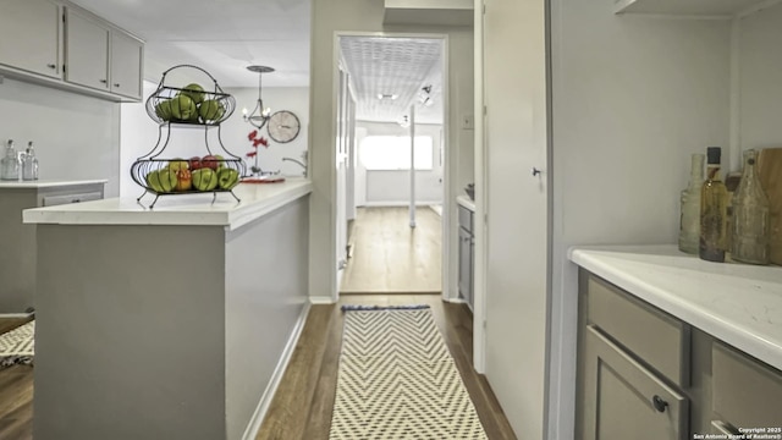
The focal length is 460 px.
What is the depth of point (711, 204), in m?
1.145
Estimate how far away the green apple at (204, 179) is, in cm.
154.0
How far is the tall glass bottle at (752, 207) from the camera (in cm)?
113.1
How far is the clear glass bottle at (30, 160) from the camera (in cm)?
365.4
